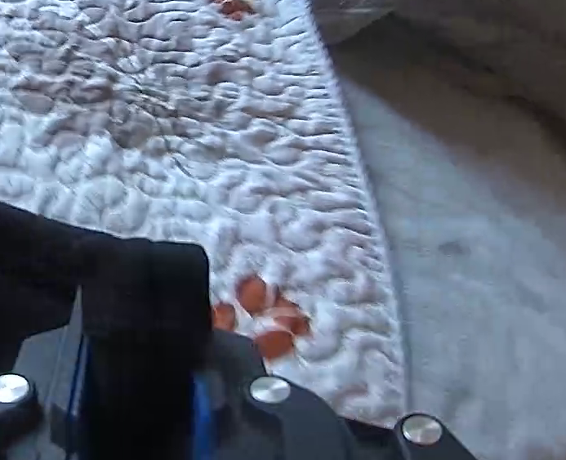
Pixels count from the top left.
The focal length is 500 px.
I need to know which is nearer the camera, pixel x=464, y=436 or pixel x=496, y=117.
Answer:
Pixel x=464, y=436.
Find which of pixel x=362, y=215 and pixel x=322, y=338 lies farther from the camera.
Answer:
Pixel x=362, y=215.
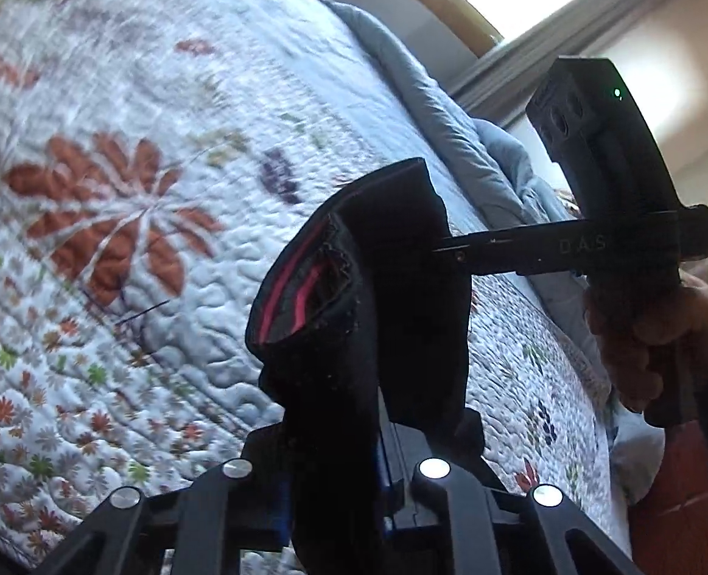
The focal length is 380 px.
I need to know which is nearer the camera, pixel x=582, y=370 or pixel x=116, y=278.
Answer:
Pixel x=116, y=278.
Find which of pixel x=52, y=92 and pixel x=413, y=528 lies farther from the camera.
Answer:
Pixel x=52, y=92.
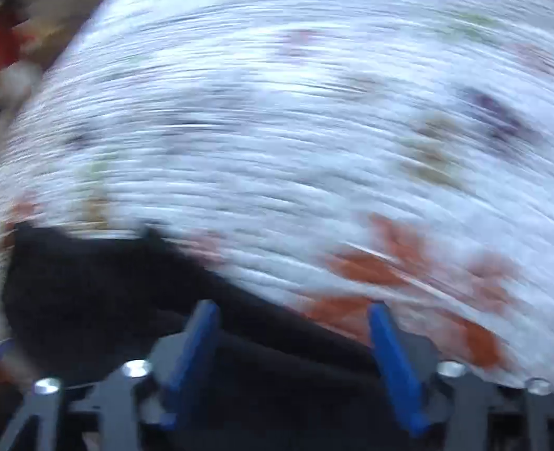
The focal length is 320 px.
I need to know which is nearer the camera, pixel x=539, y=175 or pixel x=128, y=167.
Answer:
Pixel x=539, y=175.
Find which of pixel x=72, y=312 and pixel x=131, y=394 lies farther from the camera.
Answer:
Pixel x=72, y=312.
